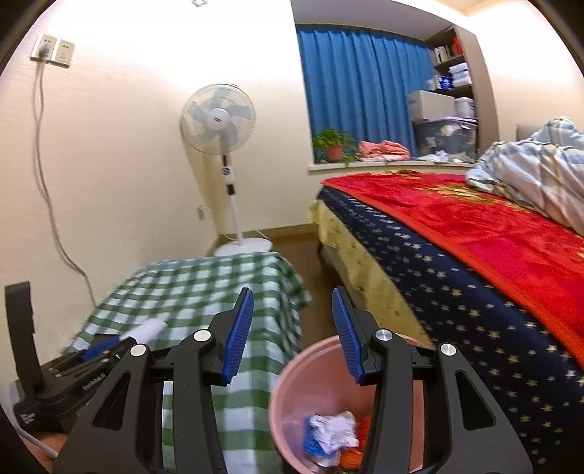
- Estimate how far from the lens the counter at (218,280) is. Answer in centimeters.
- The counter at (218,280) sits about 51.5 centimeters away.
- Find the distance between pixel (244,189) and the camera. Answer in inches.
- Estimated at 60.9 inches.
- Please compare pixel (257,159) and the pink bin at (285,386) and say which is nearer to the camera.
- Closer: the pink bin at (285,386)
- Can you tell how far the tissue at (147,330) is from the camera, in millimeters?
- 336 millimeters from the camera.
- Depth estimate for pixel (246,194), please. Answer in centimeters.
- 156.0 centimeters, roughly.
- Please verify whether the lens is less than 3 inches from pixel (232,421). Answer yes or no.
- no
